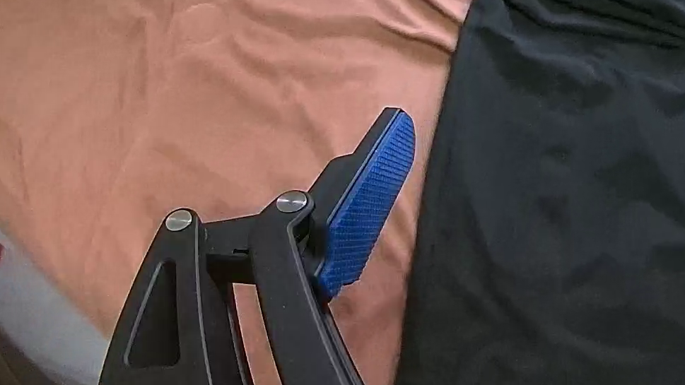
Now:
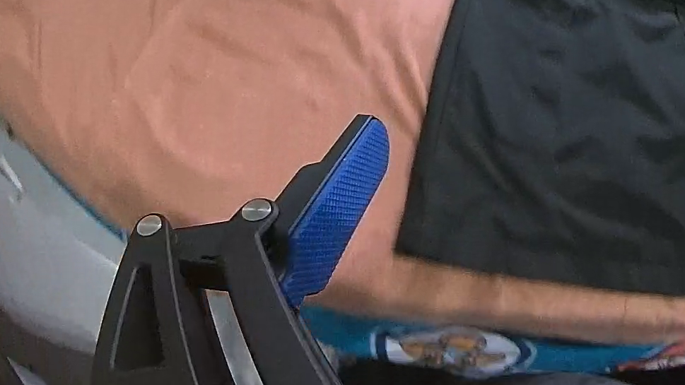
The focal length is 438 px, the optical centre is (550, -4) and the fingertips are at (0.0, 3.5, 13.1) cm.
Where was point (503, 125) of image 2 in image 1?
[500, 254]
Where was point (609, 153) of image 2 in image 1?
[622, 271]
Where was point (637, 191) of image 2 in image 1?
[652, 306]
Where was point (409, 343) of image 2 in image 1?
out of view
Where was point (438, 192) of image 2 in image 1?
[431, 339]
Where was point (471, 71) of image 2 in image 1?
[464, 195]
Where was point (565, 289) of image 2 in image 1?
out of view
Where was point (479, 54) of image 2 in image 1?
[473, 169]
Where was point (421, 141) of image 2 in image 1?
[411, 284]
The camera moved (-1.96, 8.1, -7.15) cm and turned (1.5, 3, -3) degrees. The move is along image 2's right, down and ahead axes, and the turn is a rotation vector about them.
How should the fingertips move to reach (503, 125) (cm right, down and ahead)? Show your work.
Same point in image 1: (500, 254)
Lens distortion: too large to triangulate
Depth ~ 32.1 cm
Right of the camera ~ -3.6 cm
Down from the camera ~ 9.8 cm
Offset = (right, down, depth) - fingertips = (-3.6, 9.8, 32.1) - (0.0, 3.5, 13.1) = (-3.6, 6.3, 19.0) cm
Between the fingers? no
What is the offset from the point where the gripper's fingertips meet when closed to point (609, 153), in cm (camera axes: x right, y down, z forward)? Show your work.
Same point in image 1: (622, 271)
Lens distortion: too large to triangulate
Depth ~ 33.7 cm
Right of the camera ~ 4.7 cm
Down from the camera ~ 12.7 cm
Offset = (right, down, depth) - fingertips = (4.7, 12.7, 33.7) - (0.0, 3.5, 13.1) = (4.7, 9.2, 20.6) cm
Between the fingers? no
